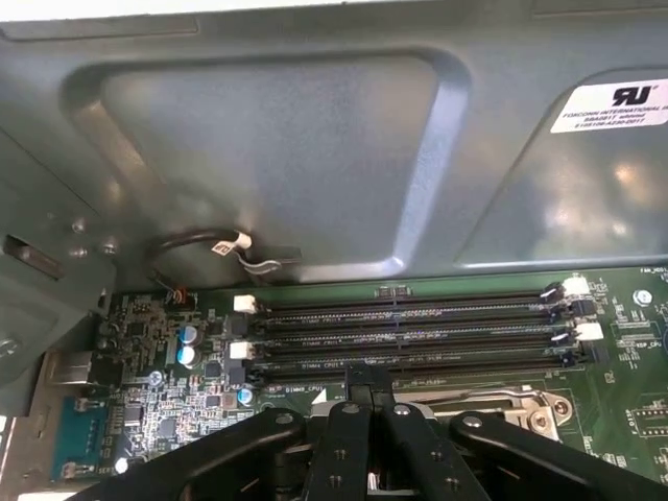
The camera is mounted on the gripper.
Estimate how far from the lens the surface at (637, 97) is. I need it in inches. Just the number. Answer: 4
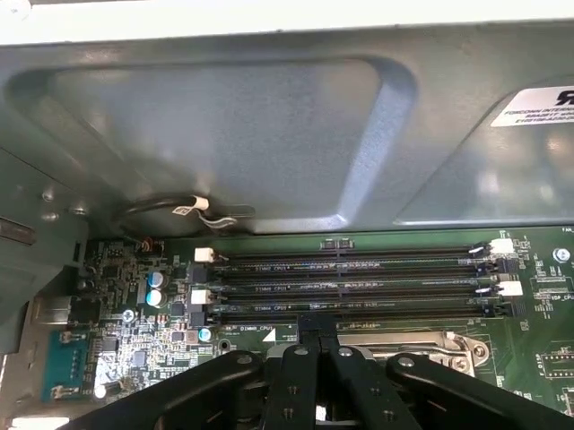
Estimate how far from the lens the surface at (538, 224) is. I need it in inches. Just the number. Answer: 7
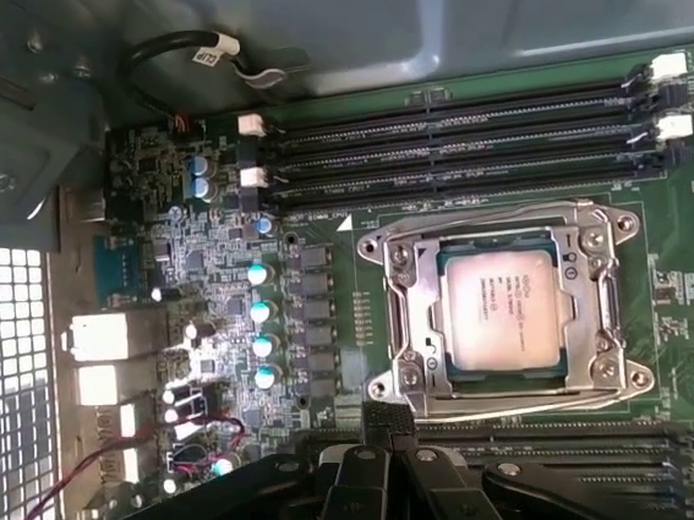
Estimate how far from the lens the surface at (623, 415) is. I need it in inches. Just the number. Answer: 7
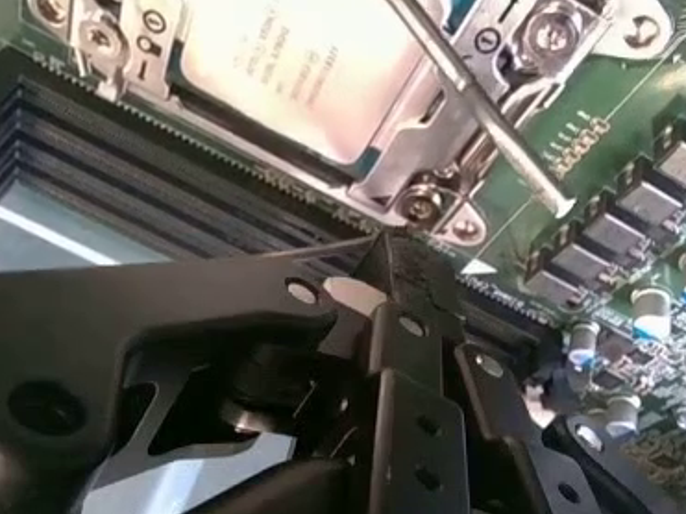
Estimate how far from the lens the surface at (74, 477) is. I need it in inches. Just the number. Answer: 3
